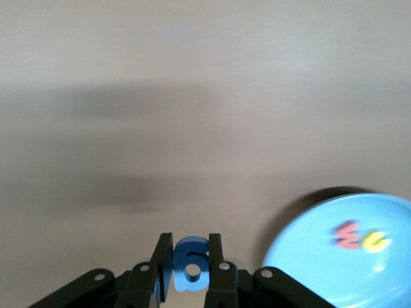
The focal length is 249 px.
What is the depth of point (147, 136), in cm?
25.7
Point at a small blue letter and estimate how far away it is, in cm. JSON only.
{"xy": [190, 262], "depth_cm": 14.9}
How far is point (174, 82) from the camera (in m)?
0.242
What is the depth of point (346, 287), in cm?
30.7
